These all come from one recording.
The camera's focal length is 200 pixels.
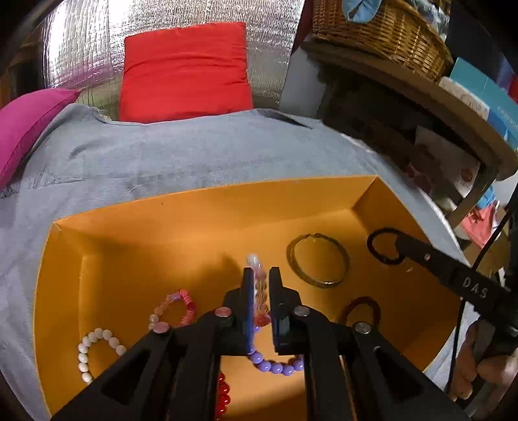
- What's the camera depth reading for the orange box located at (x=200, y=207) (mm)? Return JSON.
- {"value_mm": 162}
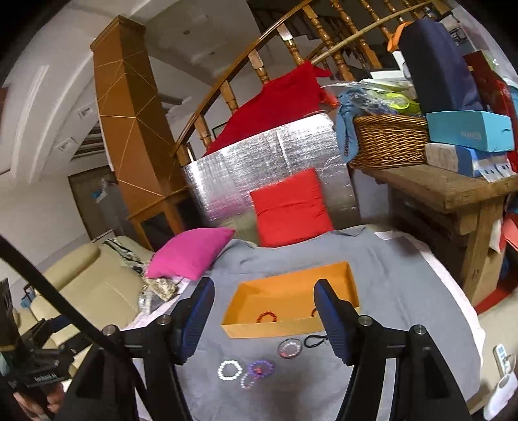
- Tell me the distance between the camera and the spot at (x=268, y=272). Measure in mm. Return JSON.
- {"value_mm": 788}
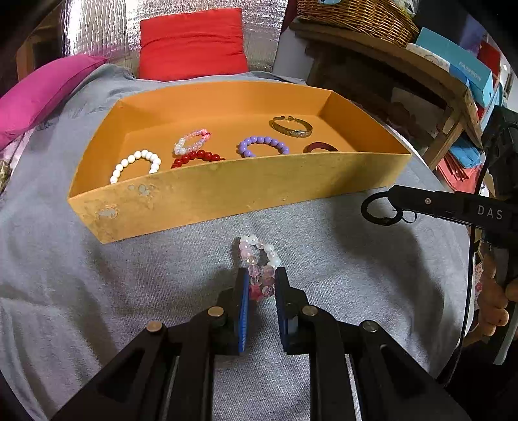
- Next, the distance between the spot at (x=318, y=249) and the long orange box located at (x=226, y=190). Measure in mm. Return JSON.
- {"value_mm": 91}
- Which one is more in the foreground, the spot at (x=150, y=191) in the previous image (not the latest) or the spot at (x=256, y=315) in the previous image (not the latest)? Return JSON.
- {"value": "spot at (x=256, y=315) in the previous image (not the latest)"}
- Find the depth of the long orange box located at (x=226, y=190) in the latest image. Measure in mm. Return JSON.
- {"value_mm": 145}
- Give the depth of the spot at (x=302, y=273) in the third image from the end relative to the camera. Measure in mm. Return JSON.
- {"value_mm": 174}
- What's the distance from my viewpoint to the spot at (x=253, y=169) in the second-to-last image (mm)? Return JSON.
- {"value_mm": 1175}
